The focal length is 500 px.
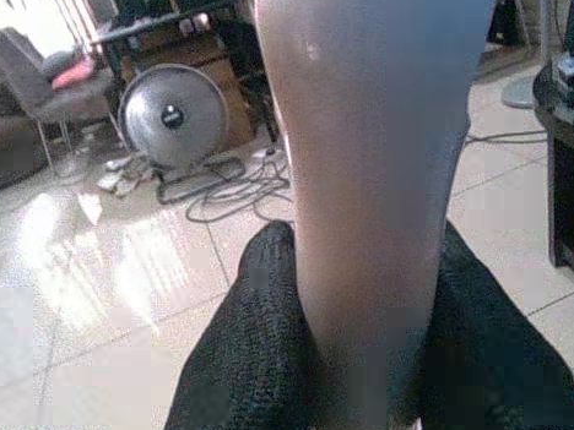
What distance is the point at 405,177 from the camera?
57 mm

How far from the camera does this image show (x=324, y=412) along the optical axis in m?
0.07

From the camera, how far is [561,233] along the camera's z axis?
110.5 centimetres

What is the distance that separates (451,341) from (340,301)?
18 millimetres

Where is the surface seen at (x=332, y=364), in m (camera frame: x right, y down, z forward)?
(0.006, 0.021, 0.069)

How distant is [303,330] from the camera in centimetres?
6.7

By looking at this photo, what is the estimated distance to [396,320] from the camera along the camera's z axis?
65 mm

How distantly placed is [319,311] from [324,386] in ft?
0.04

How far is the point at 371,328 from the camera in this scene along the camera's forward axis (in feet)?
0.21

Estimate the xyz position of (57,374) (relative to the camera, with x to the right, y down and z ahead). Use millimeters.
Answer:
(-599, 417, 1345)

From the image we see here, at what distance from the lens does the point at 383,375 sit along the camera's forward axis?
7.0 centimetres

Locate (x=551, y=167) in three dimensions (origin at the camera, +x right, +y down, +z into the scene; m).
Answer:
(0.566, -0.102, 1.048)

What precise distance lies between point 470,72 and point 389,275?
27 mm

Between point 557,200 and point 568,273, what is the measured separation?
196mm

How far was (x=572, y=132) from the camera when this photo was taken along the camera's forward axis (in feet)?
2.98

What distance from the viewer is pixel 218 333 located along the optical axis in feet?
0.21
